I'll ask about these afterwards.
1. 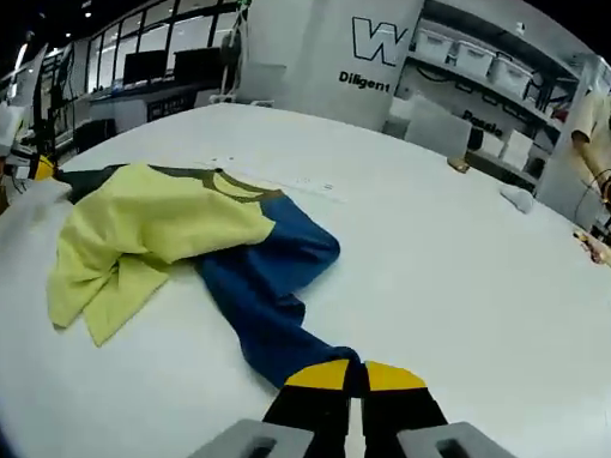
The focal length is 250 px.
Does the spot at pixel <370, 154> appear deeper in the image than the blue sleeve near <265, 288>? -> Yes.
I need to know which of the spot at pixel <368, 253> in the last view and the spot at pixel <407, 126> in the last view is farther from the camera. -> The spot at pixel <407, 126> in the last view.
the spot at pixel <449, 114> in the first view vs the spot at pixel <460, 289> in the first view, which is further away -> The spot at pixel <449, 114> in the first view.
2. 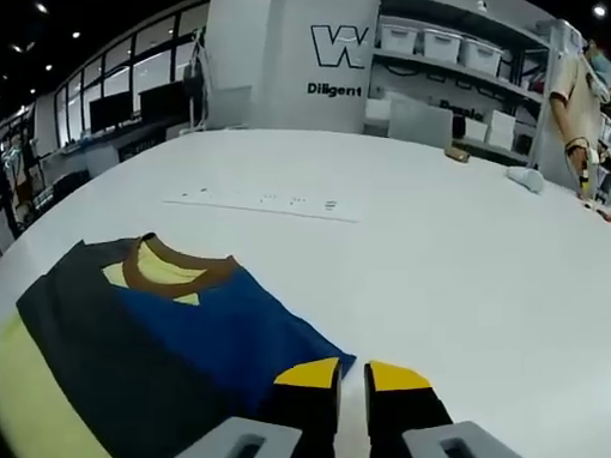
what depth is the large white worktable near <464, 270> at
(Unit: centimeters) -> Approximately 21.4 cm.
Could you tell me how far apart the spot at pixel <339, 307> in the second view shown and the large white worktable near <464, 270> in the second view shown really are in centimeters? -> Approximately 13.7 cm.
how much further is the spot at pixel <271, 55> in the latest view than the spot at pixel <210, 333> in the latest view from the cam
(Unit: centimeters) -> Approximately 187.5 cm.
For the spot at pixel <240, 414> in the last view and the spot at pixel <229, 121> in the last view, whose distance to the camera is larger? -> The spot at pixel <229, 121> in the last view.
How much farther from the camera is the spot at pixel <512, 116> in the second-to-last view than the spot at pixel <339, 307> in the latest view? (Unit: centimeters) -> 152.3 cm.
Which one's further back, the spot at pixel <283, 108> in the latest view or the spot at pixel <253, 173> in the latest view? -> The spot at pixel <283, 108> in the latest view.
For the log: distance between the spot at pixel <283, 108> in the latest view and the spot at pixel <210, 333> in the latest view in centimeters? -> Approximately 255.7 cm.
